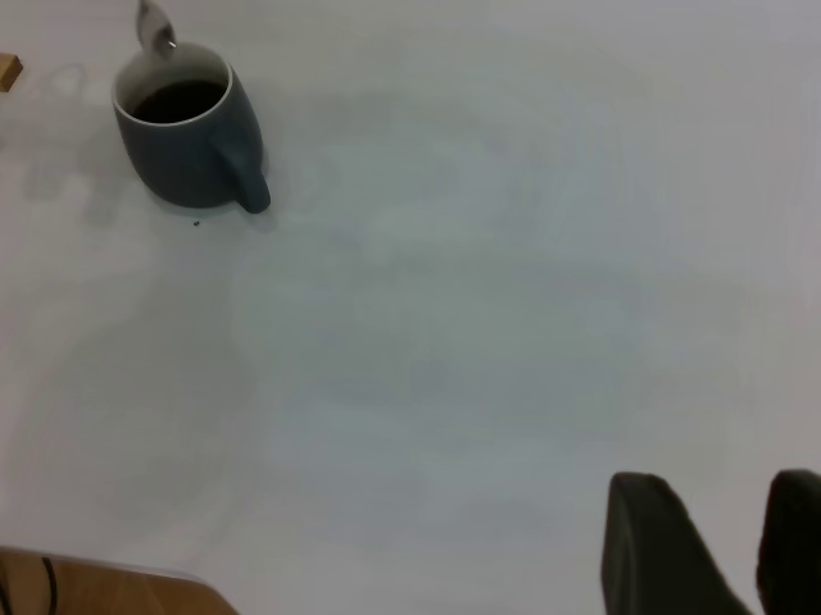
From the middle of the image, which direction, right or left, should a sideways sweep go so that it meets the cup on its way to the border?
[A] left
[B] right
A
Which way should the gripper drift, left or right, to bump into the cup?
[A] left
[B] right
A
